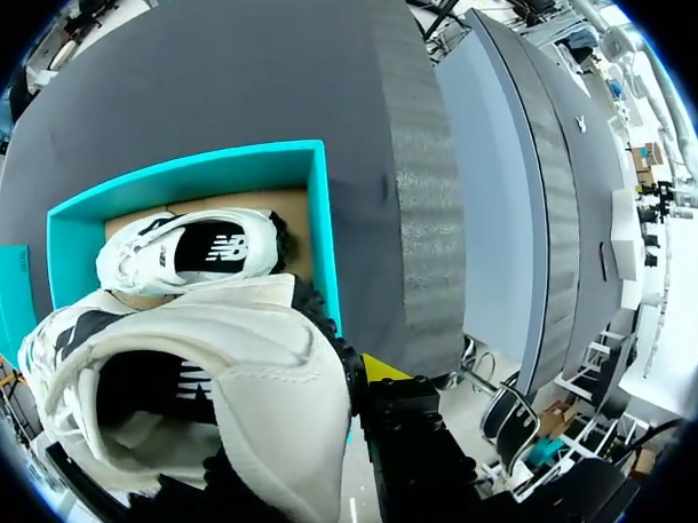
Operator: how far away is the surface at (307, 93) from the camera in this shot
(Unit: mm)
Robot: approx. 305 millimeters
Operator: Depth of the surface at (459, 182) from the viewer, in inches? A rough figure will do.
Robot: approx. 15 inches
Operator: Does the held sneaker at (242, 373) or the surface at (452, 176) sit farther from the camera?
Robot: the surface at (452, 176)
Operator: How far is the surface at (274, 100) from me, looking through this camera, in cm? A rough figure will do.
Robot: approx. 29 centimeters
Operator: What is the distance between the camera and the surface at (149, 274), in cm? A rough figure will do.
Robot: approx. 18 centimeters
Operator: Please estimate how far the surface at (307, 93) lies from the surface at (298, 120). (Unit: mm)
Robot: approx. 55 millimeters
